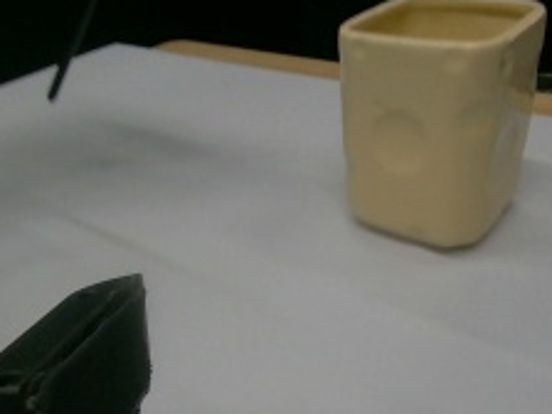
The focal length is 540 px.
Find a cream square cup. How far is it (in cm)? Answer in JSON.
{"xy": [439, 50], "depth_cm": 22.5}
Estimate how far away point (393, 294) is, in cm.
27.2
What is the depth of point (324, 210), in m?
0.338
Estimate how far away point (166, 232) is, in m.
0.336
